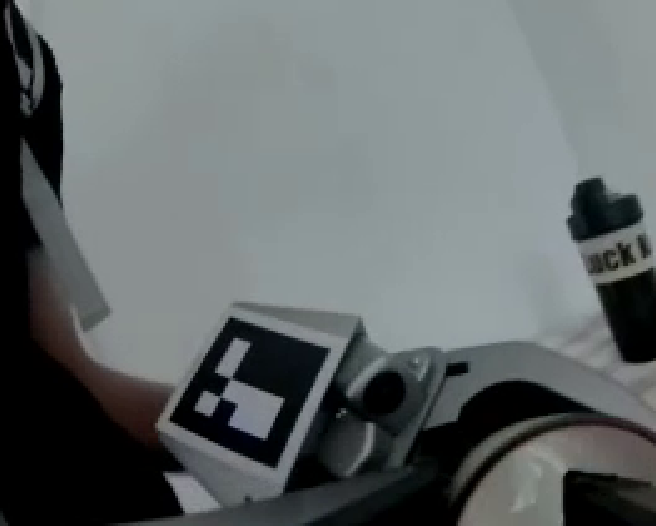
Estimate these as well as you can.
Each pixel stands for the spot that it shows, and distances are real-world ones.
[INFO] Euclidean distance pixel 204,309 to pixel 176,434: 53.9 centimeters
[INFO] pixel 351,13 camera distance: 69.0 centimeters
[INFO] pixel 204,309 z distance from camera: 67.5 centimeters
